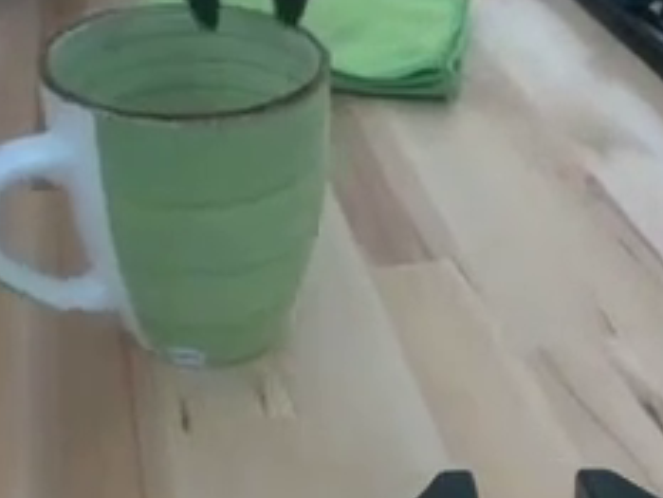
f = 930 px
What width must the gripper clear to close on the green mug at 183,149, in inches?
approximately 3.5 in
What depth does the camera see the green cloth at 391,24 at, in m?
approximately 0.554 m
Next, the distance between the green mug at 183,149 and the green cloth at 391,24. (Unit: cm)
approximately 32.3 cm
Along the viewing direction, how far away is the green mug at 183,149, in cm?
approximately 26.4 cm
